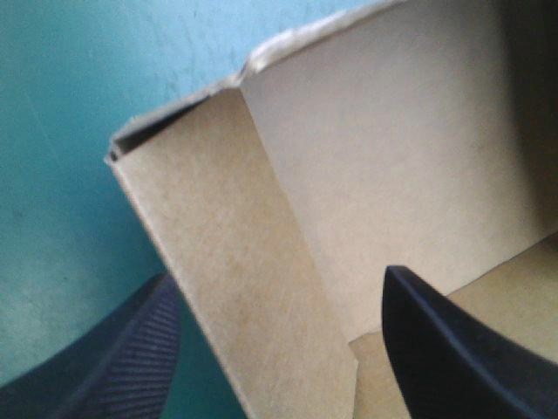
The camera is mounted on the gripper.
Would the gripper still be short of the box at pixel (382, 135) after advancing 3in in the direction it points? Yes
Horizontal alignment with the box at pixel (382, 135) requires moving which way, left or right? Right
